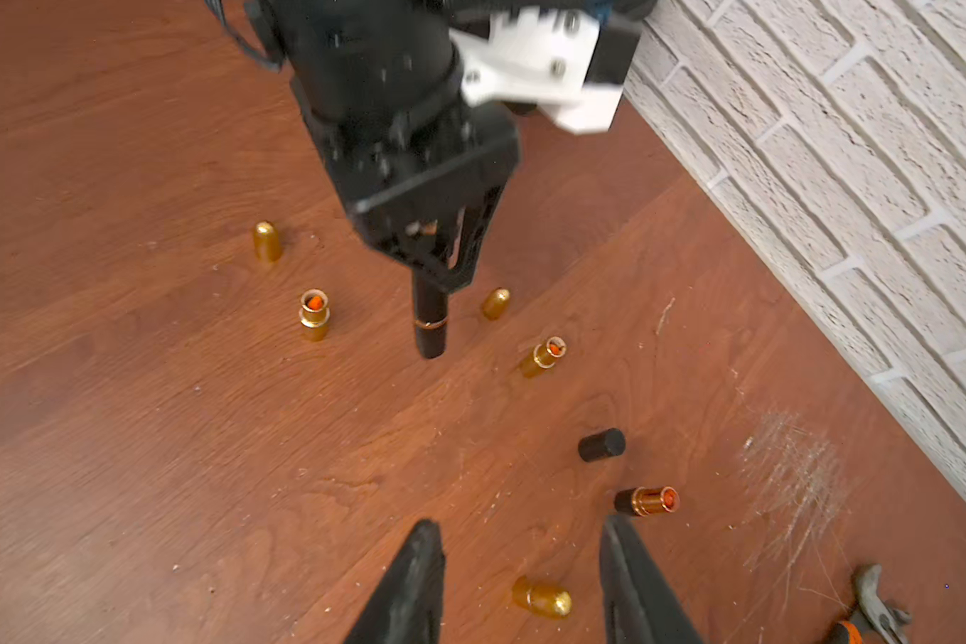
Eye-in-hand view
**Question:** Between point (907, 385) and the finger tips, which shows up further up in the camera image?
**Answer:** Point (907, 385).

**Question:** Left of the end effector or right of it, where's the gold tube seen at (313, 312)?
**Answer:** Left.

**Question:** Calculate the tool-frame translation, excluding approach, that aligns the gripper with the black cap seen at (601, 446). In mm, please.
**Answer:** 54 mm to the right, 201 mm down.

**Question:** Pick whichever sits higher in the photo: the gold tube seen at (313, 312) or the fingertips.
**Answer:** The gold tube seen at (313, 312).

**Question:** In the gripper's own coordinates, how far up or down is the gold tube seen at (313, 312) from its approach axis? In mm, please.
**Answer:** 85 mm down.

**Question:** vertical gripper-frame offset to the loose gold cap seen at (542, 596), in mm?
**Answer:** 230 mm down.

